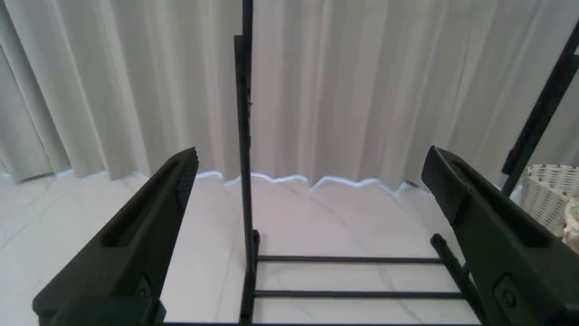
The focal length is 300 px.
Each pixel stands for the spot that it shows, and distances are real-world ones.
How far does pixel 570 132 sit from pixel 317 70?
1210 mm

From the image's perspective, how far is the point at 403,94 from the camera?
4.131ft

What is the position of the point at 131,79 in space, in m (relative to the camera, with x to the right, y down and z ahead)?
(-0.626, -0.343, 1.174)

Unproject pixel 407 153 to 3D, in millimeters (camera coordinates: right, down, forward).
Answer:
(550, -51, 1345)

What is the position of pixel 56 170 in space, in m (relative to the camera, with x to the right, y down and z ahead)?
(-1.074, 0.028, 1.355)

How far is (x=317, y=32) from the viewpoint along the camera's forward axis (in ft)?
3.725

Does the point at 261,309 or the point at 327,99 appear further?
the point at 327,99

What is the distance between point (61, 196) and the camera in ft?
4.026

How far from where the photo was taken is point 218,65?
1.168m

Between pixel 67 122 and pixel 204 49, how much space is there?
26.77 inches

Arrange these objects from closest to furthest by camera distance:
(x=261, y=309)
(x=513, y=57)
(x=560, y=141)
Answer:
(x=261, y=309), (x=513, y=57), (x=560, y=141)

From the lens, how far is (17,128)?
1.240 metres

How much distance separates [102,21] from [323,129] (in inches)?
37.75

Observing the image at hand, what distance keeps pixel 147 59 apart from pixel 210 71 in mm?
258

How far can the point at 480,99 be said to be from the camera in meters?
1.263

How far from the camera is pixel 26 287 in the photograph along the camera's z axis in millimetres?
878

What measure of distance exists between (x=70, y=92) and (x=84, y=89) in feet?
0.295

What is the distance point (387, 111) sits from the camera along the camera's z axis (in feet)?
4.315

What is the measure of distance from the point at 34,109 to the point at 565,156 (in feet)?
7.901

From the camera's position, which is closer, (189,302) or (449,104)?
(189,302)

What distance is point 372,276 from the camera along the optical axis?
0.996m

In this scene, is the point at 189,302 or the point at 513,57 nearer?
the point at 189,302

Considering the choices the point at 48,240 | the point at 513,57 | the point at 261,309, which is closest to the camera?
the point at 261,309
